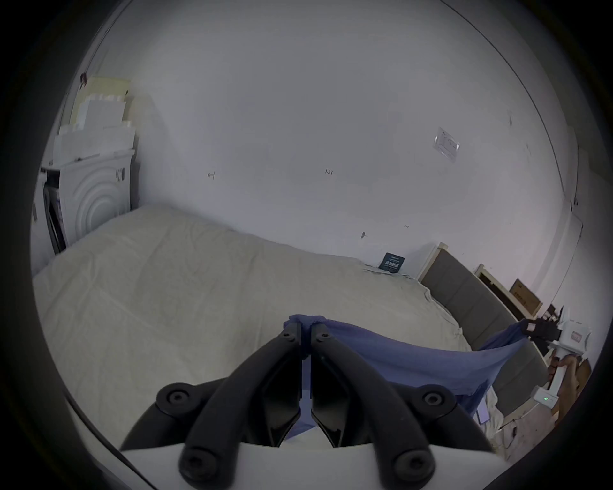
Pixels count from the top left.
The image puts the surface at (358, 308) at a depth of 71.5 cm.
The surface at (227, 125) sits 78.1 cm from the camera.
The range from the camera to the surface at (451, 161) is 86.3 cm.
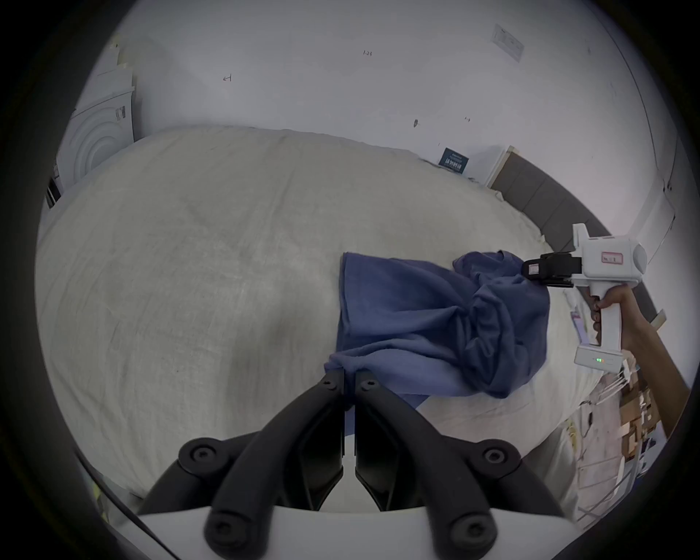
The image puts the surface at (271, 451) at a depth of 4.5 cm.
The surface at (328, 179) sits 42.7 cm from the camera.
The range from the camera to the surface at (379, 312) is 22.6 cm.
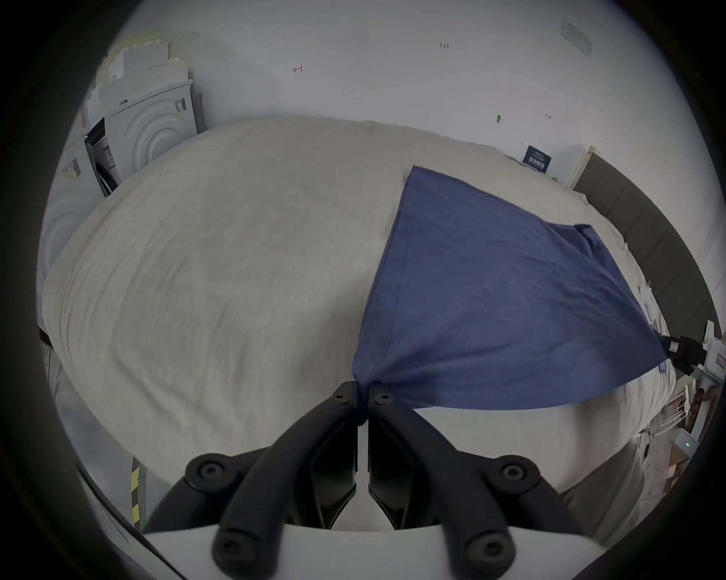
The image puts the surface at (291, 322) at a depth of 17.5 cm.
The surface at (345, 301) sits 19.3 cm from the camera.
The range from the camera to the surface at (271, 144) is 43.6 cm.
